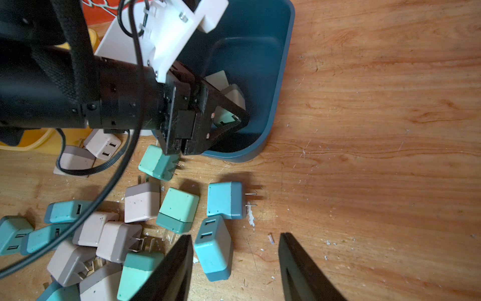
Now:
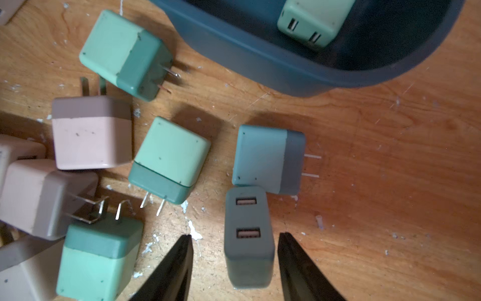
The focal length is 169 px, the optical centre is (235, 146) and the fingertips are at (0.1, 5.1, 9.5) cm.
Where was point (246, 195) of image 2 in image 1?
[211, 220]
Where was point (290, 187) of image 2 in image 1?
[236, 213]
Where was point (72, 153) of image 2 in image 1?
[131, 212]
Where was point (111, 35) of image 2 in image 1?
[151, 154]
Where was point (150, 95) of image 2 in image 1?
[168, 178]
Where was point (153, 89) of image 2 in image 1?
[169, 174]
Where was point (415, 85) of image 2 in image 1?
[312, 141]
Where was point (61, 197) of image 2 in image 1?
[125, 236]
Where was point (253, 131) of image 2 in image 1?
[214, 185]
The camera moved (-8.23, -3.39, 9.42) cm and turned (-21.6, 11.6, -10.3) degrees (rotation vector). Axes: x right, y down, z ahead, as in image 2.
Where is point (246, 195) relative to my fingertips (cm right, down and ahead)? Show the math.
Same point in image 1: (211, 220)
Lens distortion: small
With the camera's turn undone = (211, 220) rotated by (21.6, -11.6, 10.3) degrees = (171, 146)
Shift in x = 171 - 246 = -75 px
Pixels from centre = 171 - 235 = -64 px
Depth = (focal length * move right - pixels from centre * move ahead) / shift = (169 * (-8.23) - (-64) * 9.42) / (-75) = (-1390.87 - (-602.88)) / (-75) = -787.99 / (-75) = 10.5 cm
Right of the camera ~ 0.7 cm
Down from the camera ~ 2.8 cm
Offset = (right, down, depth) - fingertips = (0.7, 2.8, 10.5) - (0.1, 5.1, 9.5) = (0.6, -2.3, 1.0) cm
If I closed now, would that point be between the fingertips? no
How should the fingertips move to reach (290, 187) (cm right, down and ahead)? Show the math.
Same point in image 1: (236, 213)
Lens distortion: small
With the camera's turn undone = (236, 213) rotated by (21.6, -11.6, 10.3) degrees = (196, 143)
Shift in x = 196 - 290 = -94 px
Pixels from centre = 196 - 235 = -39 px
Depth = (focal length * move right - pixels from centre * move ahead) / shift = (169 * (-8.23) - (-39) * 9.42) / (-94) = (-1390.87 - (-367.38)) / (-94) = -1023.49 / (-94) = 10.9 cm
Right of the camera ~ 3.6 cm
Down from the camera ~ 2.4 cm
Offset = (right, down, depth) - fingertips = (3.6, 2.4, 10.9) - (0.1, 5.1, 9.5) = (3.5, -2.7, 1.4) cm
If I closed now, would that point be between the fingertips? no
